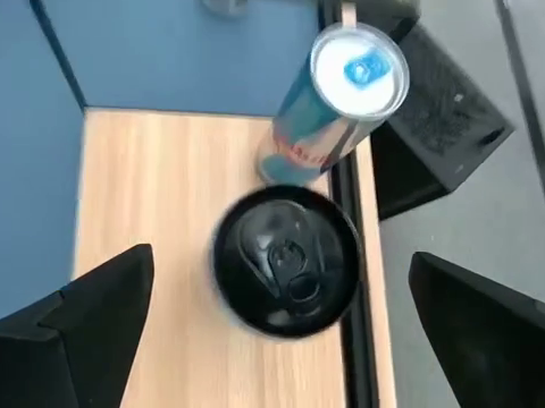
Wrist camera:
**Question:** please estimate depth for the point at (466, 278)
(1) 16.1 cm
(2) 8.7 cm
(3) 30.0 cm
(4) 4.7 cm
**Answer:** 2

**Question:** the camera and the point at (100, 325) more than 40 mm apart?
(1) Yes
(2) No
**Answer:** 1

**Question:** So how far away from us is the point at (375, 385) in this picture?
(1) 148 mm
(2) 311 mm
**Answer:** 2

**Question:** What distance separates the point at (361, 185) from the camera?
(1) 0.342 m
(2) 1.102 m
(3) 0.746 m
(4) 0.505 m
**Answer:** 1

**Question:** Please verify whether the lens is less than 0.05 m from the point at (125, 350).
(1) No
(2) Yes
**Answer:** 1

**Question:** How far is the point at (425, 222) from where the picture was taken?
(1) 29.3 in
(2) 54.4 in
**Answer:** 2

